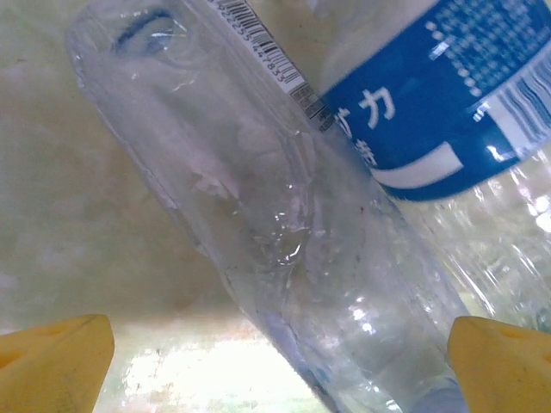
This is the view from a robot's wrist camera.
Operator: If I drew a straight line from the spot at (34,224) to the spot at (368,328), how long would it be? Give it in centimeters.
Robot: approx 13.2 cm
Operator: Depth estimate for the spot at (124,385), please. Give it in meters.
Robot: I'd estimate 0.124 m.
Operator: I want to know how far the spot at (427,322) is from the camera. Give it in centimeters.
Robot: Depth: 14.4 cm.
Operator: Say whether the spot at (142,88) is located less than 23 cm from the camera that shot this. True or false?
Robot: True.
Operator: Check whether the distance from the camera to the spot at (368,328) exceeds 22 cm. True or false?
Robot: False.
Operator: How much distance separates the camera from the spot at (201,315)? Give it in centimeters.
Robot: The depth is 12.9 cm.
